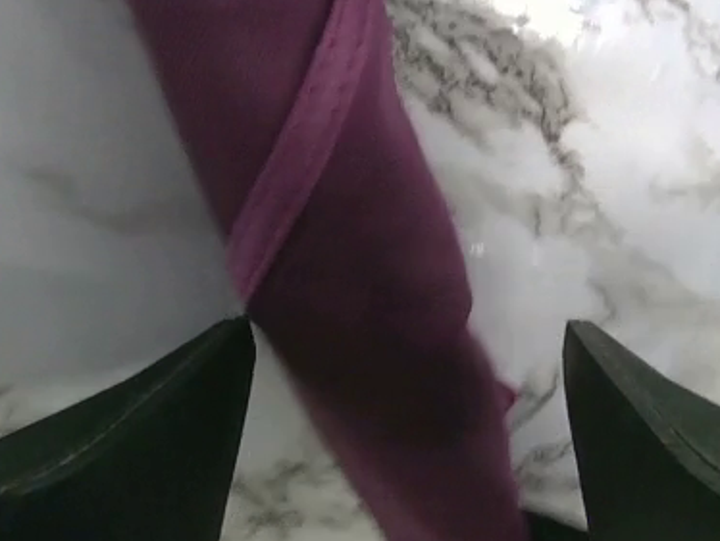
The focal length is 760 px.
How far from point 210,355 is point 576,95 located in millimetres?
98

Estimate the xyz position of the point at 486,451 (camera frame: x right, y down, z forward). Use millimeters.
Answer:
(30, 42, 176)

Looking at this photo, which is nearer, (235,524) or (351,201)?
(351,201)

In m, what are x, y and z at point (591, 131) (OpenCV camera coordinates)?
(0.055, -0.033, 0.172)

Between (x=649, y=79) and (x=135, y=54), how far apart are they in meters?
0.115

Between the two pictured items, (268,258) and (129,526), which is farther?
(268,258)

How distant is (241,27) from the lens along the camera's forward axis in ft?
0.389

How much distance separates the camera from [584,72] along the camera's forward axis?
164 millimetres

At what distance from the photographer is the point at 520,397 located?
0.204m

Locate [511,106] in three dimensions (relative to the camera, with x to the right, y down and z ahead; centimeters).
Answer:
(3.3, -3.6, 16.0)

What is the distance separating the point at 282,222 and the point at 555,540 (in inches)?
4.21

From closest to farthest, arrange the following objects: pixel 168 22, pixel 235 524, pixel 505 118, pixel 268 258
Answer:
pixel 168 22 < pixel 268 258 < pixel 505 118 < pixel 235 524

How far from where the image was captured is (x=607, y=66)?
16.5cm

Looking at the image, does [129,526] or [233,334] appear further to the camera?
[233,334]

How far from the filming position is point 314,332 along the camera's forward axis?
151mm

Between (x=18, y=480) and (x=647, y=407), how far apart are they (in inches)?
2.87

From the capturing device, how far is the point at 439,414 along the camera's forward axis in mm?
167

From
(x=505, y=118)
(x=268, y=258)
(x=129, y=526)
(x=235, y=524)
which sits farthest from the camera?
(x=235, y=524)

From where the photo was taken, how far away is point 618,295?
0.660ft

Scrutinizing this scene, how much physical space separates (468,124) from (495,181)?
17mm

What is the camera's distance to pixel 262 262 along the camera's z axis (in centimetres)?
13.8

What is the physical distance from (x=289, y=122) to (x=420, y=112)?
0.036m

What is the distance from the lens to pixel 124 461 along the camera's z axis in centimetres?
9.4
